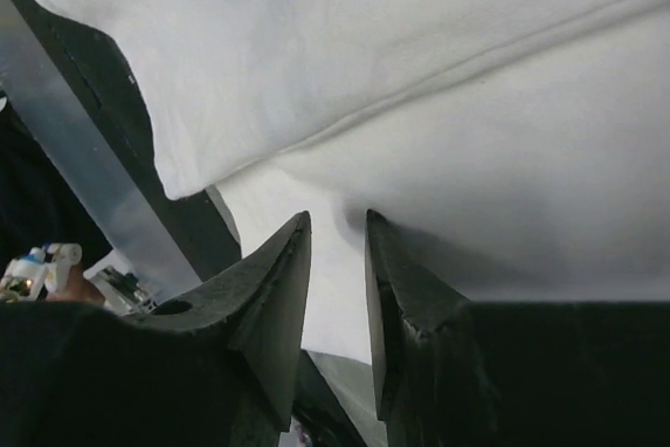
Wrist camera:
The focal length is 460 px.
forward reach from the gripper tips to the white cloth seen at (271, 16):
3 cm
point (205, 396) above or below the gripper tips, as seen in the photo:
below
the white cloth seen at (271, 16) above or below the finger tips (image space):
above
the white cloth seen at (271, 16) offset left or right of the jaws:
left 2 cm
